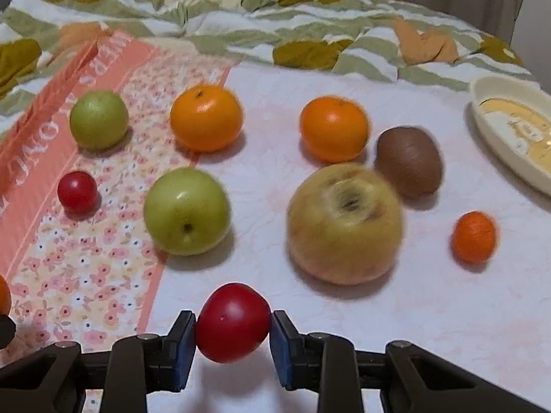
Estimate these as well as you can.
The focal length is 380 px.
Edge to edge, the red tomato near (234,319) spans 2.6 centimetres.
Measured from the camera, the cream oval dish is 30.7 centimetres away.
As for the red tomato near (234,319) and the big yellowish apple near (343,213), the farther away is the big yellowish apple.
